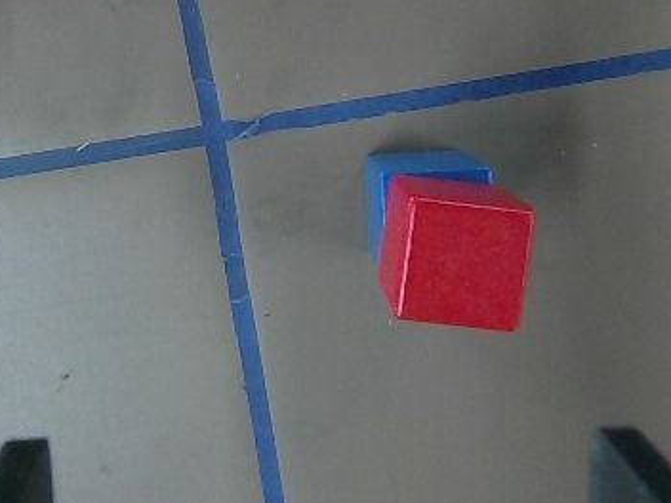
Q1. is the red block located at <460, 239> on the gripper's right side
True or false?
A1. true

